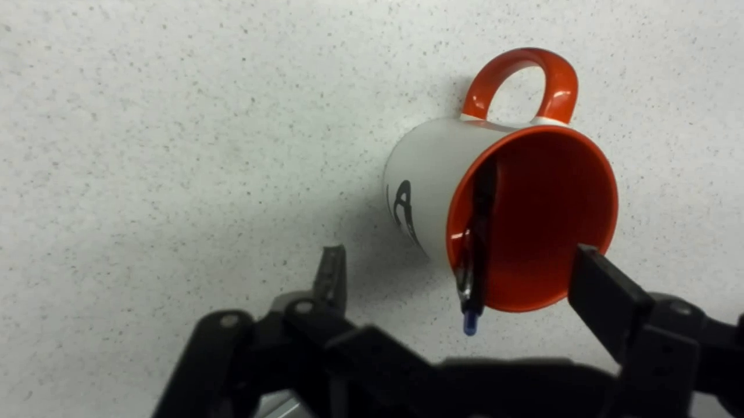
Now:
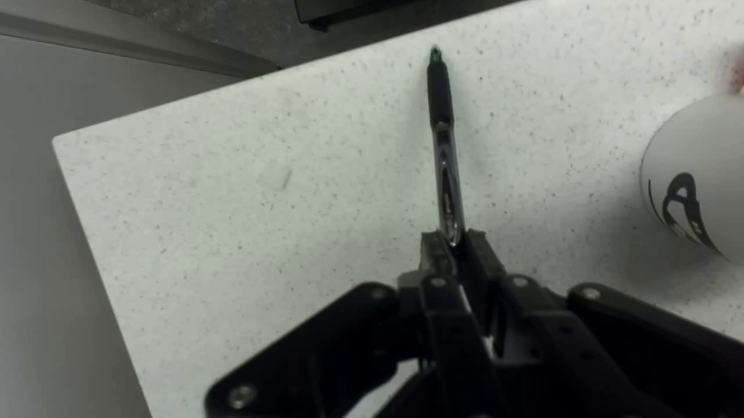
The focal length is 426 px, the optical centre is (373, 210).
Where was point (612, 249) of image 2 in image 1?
[357, 244]
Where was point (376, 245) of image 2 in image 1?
[108, 226]
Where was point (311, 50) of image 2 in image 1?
out of view
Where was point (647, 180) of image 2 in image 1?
[386, 184]
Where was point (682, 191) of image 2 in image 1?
[403, 196]
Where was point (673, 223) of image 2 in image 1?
[400, 224]
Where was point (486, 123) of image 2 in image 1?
[246, 107]
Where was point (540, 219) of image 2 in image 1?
[294, 211]
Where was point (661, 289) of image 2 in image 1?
[393, 283]
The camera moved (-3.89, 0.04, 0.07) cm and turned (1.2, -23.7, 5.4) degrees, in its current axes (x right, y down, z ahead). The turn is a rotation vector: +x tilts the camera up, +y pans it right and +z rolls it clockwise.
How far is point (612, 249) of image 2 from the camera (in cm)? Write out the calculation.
Same point in image 1: (357, 244)
Lens distortion: small
Without the rotation = (357, 244) rotated by (-1.2, 23.7, -5.4) degrees = (545, 249)
Parallax in x = 545 - 612 = -67 px
Pixels from centre = 545 - 373 = 172 px
Depth = (focal length · move right - pixels from centre · move ahead) / parallax = (426 · (-3.89) - 172 · 0.07) / (-67) = (-1657.14 - 12.04) / (-67) = -1669.18 / (-67) = 24.9 cm
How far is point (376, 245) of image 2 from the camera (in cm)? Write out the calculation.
Same point in image 1: (108, 226)
Lens distortion: small
Without the rotation = (108, 226) rotated by (-1.2, 23.7, -5.4) degrees = (314, 246)
Parallax in x = 314 - 376 = -62 px
Pixels from centre = 314 - 373 = -59 px
Depth = (focal length · move right - pixels from centre · move ahead) / parallax = (426 · (-3.89) - (-59) · 0.07) / (-62) = (-1657.14 - (-4.13)) / (-62) = -1653.01 / (-62) = 26.7 cm
